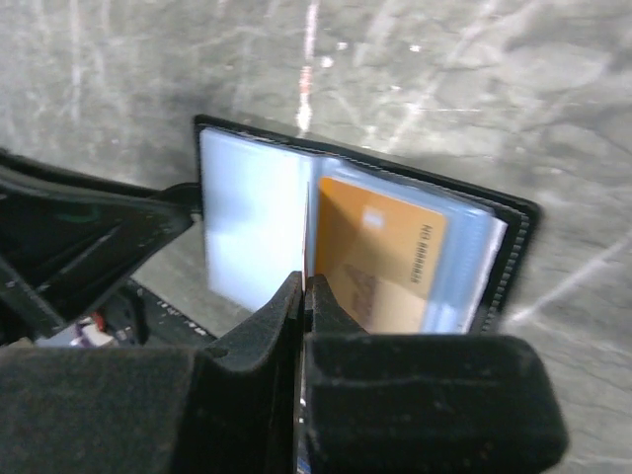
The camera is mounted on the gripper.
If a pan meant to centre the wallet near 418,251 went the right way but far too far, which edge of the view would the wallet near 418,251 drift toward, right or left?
Left
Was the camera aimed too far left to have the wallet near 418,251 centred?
Yes
